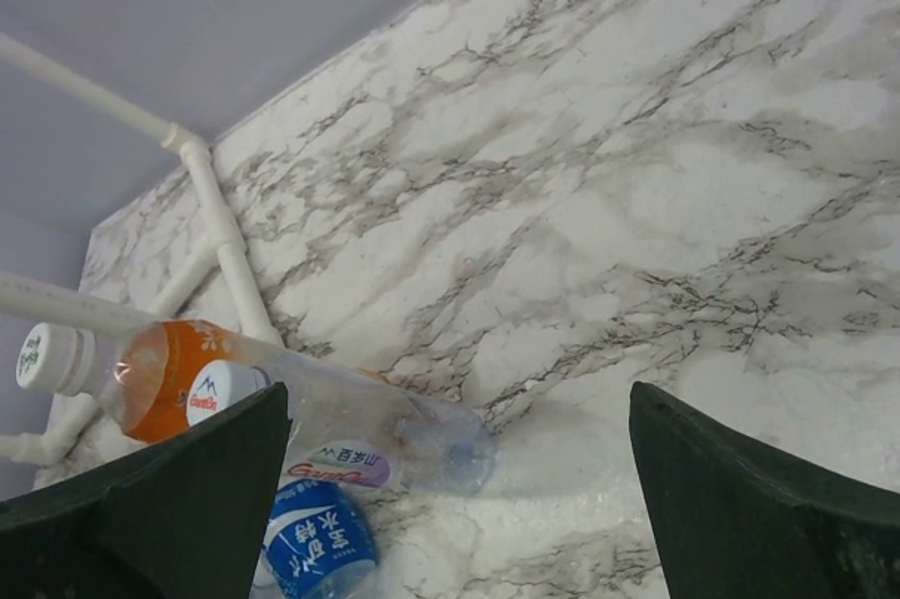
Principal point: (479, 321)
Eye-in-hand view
(1) Find the displacement vector from the gripper fingertips to the blue label, in centimeters, with components along the camera axes, x right, y down, z forward.
Solution: [-9.7, 11.5, 21.9]
